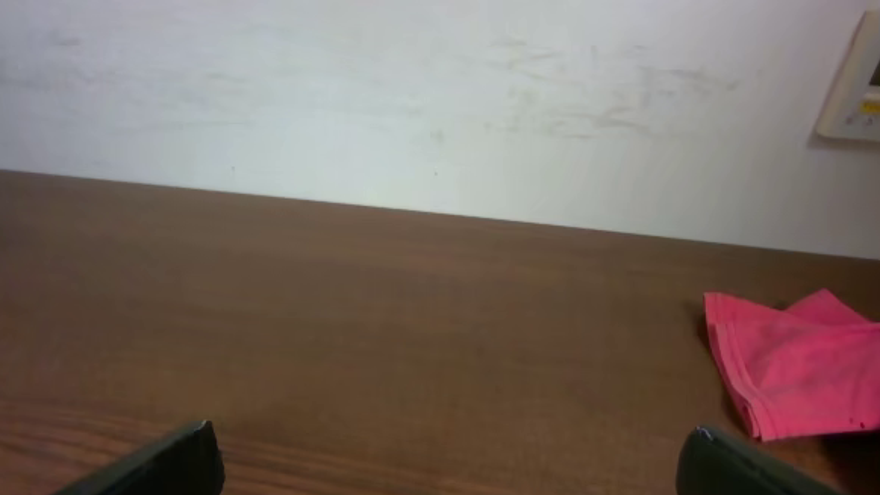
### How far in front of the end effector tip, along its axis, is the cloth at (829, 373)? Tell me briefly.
About 19.9 centimeters along the axis.

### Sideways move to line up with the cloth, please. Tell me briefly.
Probably 25.4 centimeters right.

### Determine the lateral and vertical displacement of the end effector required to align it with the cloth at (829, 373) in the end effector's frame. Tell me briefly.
Shift 25.4 centimeters right and 13.0 centimeters down.

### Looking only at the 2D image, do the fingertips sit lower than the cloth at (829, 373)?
Yes.

